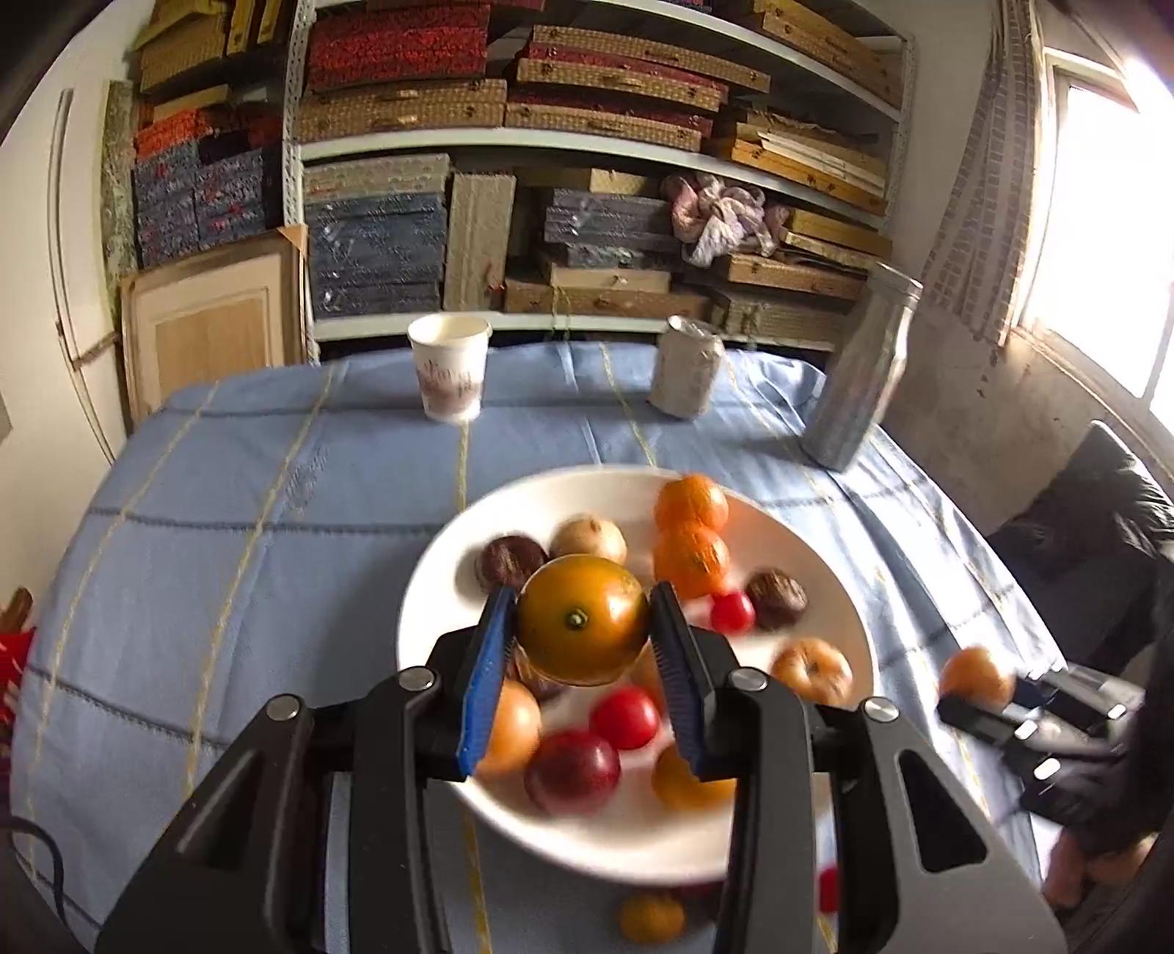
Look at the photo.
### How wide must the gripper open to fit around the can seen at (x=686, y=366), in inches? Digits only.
2.4

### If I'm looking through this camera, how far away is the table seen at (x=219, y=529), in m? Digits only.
0.261

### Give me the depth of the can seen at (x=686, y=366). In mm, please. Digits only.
411

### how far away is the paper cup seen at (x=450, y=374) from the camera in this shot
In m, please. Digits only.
0.364

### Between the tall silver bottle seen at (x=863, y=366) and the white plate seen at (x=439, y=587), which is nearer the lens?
white plate

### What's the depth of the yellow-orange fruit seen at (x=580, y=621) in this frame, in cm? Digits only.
10.3

